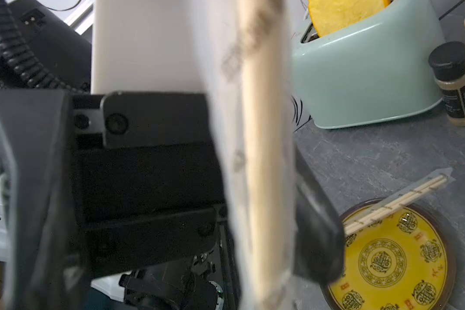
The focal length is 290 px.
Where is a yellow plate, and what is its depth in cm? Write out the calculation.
Pixel: (423, 271)
Edge pixels: (333, 308), (447, 249)
Size in the image = √((447 - 333)² + (308 - 249)²) = 128 px
True size ≈ 13.7 cm
Distance = focal length · true size / size in the image = 290 · 13.7 / 128 = 31.0 cm
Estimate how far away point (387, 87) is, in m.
0.411
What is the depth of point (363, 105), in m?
0.449
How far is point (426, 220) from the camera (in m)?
0.332
